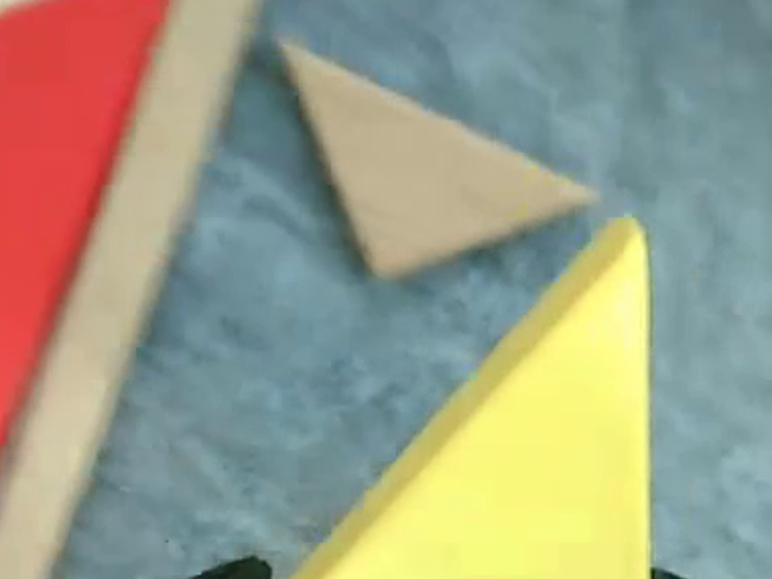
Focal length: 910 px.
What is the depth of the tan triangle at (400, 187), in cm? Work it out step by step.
Actual size ≈ 2.3 cm
Edges: (364, 263), (438, 111)
Size in the image = √((438 - 364)² + (263 - 111)²) = 169 px
Depth = focal length · actual size / size in the image = 910 · 2.3 / 169 = 12.4 cm
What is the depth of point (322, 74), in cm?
12.1
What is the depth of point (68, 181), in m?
0.125
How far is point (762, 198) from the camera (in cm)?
13.0
